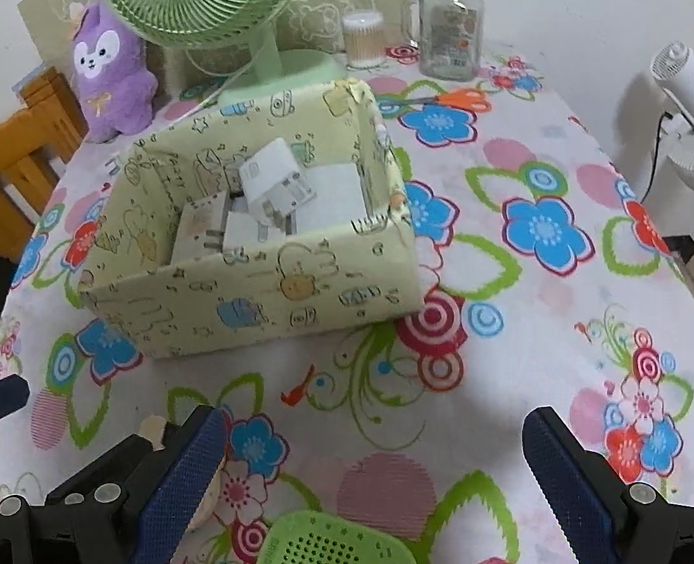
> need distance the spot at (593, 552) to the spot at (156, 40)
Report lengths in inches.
19.6 inches
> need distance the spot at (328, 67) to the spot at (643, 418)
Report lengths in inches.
20.0 inches
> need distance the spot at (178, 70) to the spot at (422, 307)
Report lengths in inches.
21.6 inches
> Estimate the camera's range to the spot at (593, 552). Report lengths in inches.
2.2 inches
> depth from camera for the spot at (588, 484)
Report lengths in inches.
2.6 inches
